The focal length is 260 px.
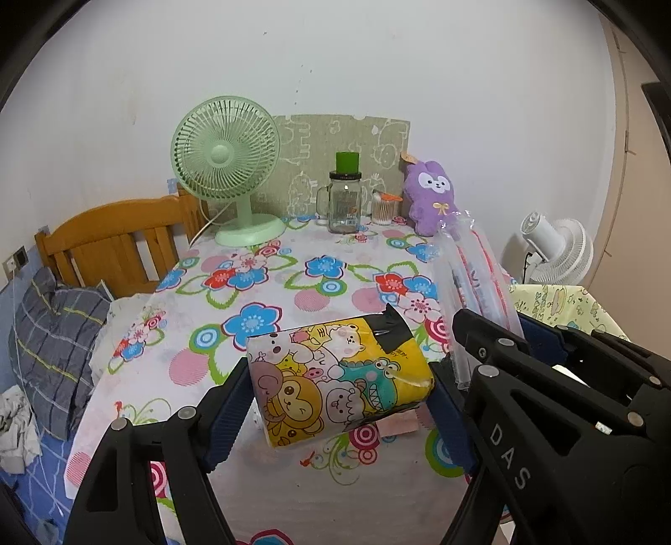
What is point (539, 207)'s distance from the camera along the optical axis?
0.725 m

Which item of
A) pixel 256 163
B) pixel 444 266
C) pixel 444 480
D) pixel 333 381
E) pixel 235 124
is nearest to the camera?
pixel 333 381

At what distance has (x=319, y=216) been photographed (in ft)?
2.283

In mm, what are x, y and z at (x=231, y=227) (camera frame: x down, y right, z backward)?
(-159, -260, -576)

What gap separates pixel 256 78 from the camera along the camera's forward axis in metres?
0.464

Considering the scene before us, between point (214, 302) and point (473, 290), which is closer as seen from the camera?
point (473, 290)

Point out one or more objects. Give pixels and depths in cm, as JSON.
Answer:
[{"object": "cartoon tissue pack", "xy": [338, 384], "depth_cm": 9.6}]

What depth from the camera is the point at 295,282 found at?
425 mm

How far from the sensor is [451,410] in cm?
7.5

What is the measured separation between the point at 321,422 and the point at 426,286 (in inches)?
14.81

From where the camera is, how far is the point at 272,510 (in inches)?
5.97

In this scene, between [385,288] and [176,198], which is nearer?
[385,288]

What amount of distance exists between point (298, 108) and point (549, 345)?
69.6cm

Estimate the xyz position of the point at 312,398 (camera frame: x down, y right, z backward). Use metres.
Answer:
(0.040, -0.010, -0.091)

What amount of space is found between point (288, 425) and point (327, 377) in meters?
0.025

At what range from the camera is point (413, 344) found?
111 mm

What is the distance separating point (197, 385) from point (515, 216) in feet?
3.341

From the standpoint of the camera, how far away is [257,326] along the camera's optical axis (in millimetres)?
337
